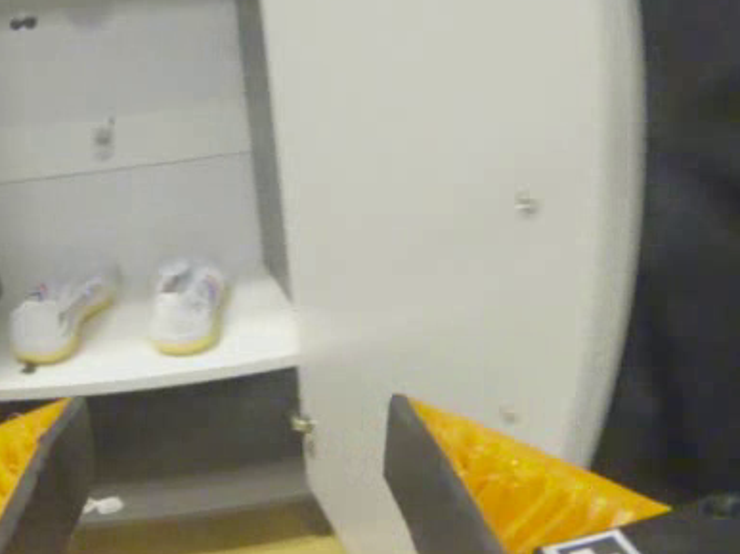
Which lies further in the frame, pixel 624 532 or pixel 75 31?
pixel 75 31

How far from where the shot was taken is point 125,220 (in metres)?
0.745

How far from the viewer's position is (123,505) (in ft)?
2.015

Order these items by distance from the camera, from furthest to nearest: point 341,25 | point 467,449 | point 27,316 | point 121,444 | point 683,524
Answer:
point 121,444 > point 27,316 > point 341,25 > point 467,449 > point 683,524

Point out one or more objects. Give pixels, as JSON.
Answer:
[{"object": "cabinet door", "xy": [440, 81]}]

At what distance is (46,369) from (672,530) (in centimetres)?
57.5

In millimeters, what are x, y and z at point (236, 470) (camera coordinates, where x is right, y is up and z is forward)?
(-142, -262, 683)

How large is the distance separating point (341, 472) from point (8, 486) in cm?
50.5

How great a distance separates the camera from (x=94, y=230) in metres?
0.736

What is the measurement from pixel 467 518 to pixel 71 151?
0.730 meters

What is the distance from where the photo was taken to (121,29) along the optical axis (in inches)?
25.83

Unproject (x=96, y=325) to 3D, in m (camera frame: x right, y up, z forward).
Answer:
(-0.290, -0.069, 0.632)

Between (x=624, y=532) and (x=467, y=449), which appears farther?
(x=467, y=449)

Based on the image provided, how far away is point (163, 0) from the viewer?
2.167ft

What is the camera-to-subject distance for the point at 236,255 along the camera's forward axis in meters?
0.812

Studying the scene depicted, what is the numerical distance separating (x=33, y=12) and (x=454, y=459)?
0.753 m

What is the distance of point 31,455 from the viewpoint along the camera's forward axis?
11.5cm

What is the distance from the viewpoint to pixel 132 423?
0.771m
